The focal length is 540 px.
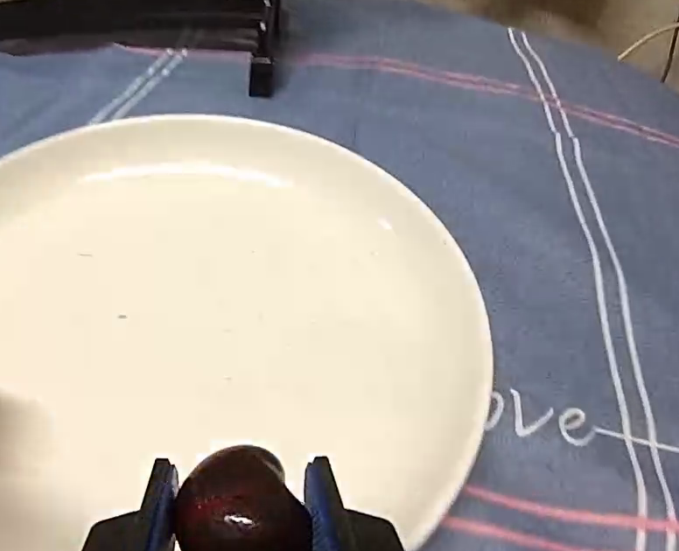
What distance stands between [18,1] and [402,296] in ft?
1.442

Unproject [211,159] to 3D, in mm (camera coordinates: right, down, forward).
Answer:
(-63, -59, 263)

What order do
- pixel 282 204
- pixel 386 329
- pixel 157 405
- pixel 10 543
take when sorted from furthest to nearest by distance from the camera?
pixel 282 204, pixel 386 329, pixel 157 405, pixel 10 543

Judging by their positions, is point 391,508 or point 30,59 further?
point 30,59

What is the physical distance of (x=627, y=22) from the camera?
2.830 ft

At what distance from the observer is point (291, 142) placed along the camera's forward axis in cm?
25.9

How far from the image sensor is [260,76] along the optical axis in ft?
1.208

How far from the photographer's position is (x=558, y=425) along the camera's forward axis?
190mm

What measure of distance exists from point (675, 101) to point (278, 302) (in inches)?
19.31

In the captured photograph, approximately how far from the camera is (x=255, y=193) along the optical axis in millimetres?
256

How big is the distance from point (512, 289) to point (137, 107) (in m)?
0.274

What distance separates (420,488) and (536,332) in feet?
0.344

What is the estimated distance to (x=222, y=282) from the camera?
22.2cm

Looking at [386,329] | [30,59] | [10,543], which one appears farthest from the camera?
[30,59]

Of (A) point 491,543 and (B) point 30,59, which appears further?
(B) point 30,59

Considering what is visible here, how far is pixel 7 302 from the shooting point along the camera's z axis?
0.203 m

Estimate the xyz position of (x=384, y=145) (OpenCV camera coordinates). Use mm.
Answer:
(28, -78, 318)

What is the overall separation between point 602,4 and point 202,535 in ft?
3.625

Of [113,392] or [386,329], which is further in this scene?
[386,329]

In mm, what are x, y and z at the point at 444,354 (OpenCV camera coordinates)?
(37, 27, 186)

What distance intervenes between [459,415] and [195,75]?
0.338 m

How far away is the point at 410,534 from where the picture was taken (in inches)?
5.12

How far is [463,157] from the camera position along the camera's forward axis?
31.4cm
